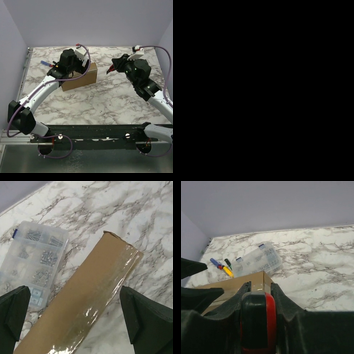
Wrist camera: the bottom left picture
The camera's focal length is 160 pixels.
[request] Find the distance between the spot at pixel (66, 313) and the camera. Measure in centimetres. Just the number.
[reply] 20.1
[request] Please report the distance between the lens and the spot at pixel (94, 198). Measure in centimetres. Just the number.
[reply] 47.1
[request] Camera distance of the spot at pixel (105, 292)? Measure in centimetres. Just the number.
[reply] 20.4
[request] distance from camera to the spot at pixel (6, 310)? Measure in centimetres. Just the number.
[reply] 10.3
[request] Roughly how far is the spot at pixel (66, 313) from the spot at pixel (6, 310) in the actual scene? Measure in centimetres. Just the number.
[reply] 10.6
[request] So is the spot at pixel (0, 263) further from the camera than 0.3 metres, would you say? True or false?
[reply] True.
